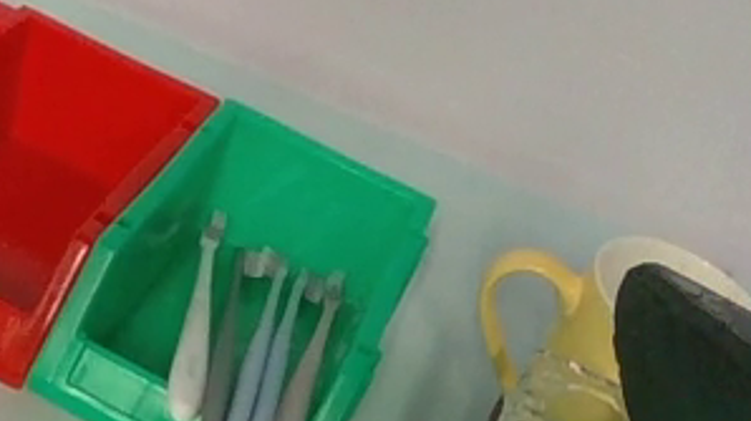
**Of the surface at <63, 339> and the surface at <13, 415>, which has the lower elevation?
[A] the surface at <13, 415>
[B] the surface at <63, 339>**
A

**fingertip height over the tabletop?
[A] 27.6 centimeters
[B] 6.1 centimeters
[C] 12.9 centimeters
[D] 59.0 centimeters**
A

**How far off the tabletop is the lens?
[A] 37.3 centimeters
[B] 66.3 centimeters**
A

